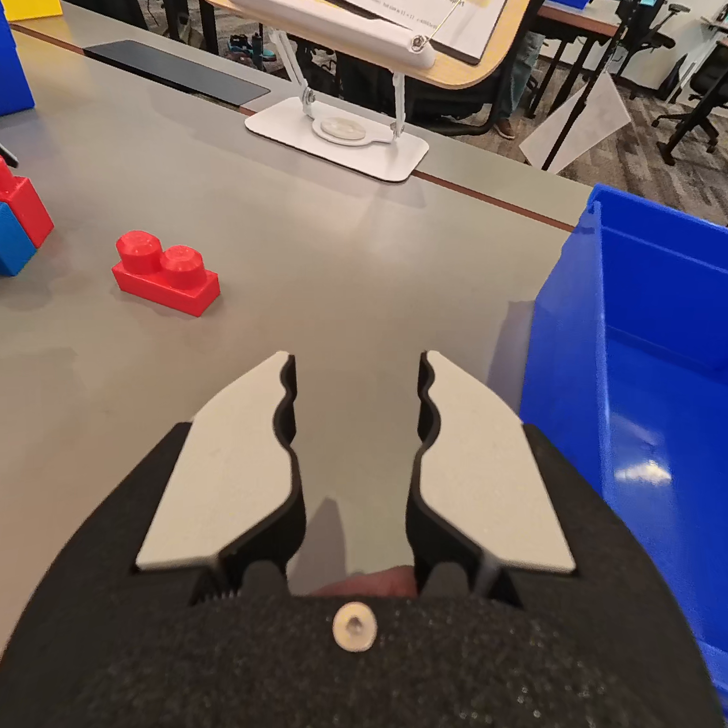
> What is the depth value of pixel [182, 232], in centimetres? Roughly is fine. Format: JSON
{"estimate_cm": 32}
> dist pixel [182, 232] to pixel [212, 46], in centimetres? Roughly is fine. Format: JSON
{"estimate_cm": 302}
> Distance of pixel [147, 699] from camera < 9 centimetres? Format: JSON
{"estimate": true}
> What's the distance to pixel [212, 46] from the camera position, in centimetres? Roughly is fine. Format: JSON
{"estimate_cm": 245}
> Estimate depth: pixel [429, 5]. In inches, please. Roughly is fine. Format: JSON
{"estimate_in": 13}
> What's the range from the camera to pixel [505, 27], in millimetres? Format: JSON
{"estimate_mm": 335}
